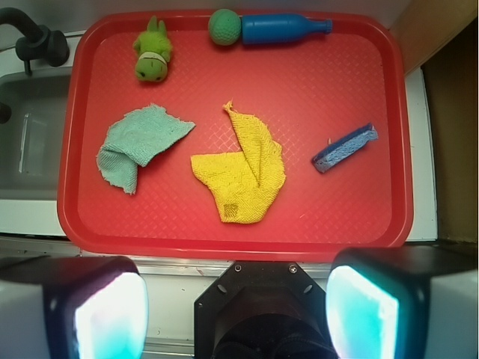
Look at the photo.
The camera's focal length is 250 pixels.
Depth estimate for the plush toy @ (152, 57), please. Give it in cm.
28.3 centimeters

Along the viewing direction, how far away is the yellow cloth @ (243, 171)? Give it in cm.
27.8 centimeters

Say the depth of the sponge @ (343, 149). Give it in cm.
26.0 centimeters

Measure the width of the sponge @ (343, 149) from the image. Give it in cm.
2.2 centimeters

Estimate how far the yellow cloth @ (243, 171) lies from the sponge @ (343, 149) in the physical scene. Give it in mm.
110 millimeters

